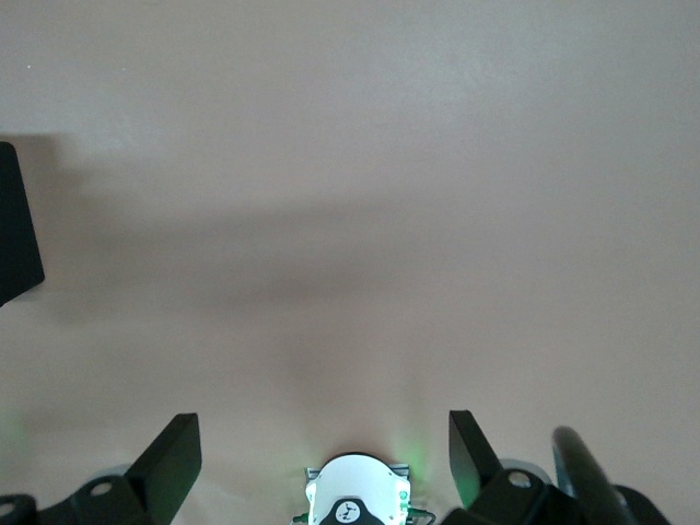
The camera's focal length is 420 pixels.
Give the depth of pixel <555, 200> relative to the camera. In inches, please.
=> Its depth is about 23.1 inches.
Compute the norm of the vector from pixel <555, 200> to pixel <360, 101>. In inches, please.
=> Best guess: 11.9 inches.
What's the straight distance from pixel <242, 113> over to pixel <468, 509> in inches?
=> That's roughly 23.0 inches.
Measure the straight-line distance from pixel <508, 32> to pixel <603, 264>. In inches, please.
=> Roughly 13.6 inches in a straight line.
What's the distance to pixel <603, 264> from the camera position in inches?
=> That's 23.9 inches.
